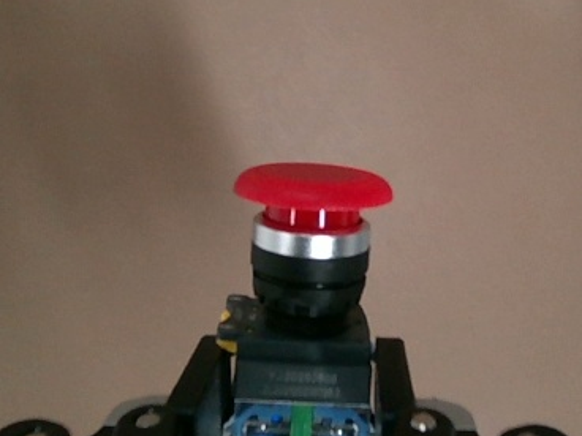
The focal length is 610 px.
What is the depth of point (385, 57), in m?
0.470
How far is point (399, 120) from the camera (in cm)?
47.7
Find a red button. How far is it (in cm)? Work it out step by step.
Pixel: (304, 196)
Edge pixels: (235, 191), (387, 203)
Span in pixels = sqrt((387 - 235)**2 + (203 - 191)**2) = 152 px
Physical span ~ 3.7 cm
Distance = focal length * physical span / span in pixels = 610 * 3.7 / 152 = 14.8 cm
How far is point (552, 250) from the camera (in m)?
0.510
